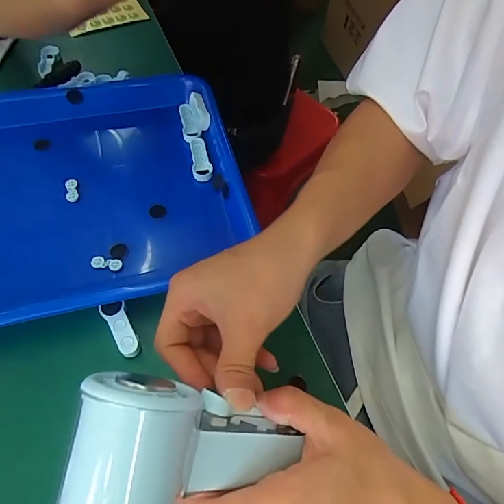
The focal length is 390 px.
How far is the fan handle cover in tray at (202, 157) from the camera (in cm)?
37.8
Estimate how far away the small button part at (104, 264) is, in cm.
31.6
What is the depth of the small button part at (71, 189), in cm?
35.0
